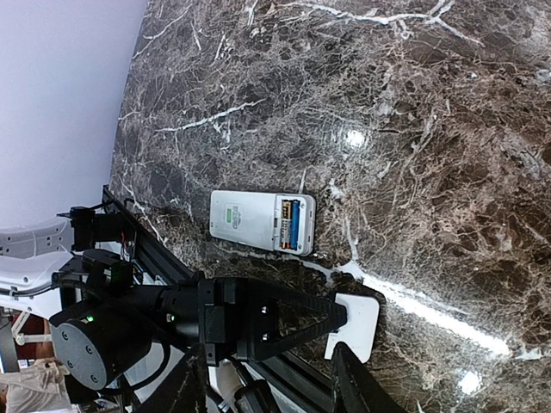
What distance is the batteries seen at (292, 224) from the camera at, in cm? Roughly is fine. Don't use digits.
Twenty-six centimetres.

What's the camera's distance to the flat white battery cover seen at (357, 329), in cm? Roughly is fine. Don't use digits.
Twenty-one centimetres.

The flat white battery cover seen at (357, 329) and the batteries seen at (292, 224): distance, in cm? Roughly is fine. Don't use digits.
Eleven centimetres.

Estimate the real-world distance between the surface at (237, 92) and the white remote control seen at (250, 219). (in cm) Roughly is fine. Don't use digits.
Sixteen centimetres.

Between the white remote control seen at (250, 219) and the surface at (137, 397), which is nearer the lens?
The white remote control seen at (250, 219).

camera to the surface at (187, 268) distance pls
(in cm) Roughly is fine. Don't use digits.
Forty-one centimetres.

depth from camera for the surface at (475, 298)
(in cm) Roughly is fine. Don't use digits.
Sixteen centimetres.

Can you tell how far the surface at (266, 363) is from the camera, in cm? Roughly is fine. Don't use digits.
Thirty centimetres.

